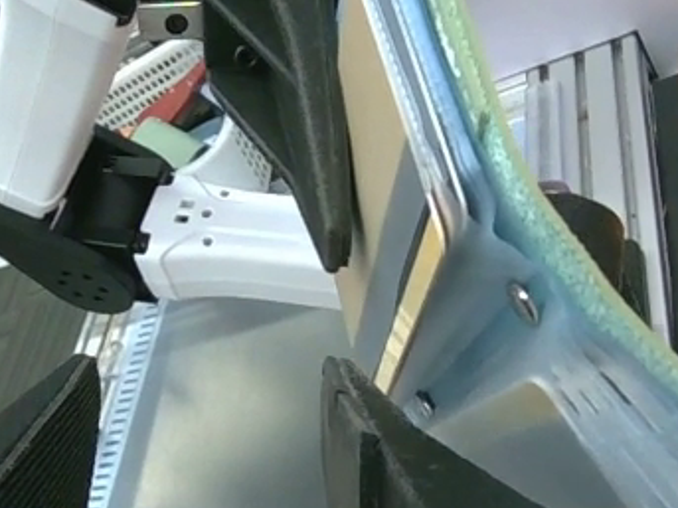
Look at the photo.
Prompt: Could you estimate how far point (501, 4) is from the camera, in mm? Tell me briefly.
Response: Seen from the camera, point (501, 4) lies at a depth of 696 millimeters.

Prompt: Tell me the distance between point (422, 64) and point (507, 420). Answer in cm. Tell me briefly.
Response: distance from point (422, 64) to point (507, 420) is roughly 5.7 centimeters

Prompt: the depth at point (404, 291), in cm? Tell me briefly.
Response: The estimated depth of point (404, 291) from the camera is 14.1 centimeters.

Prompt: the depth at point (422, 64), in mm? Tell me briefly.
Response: From the viewpoint of this photo, point (422, 64) is 119 millimeters away.

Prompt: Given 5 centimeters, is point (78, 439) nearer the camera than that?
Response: no

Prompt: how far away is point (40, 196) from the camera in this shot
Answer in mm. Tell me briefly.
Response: From where the picture was taken, point (40, 196) is about 430 millimeters away.

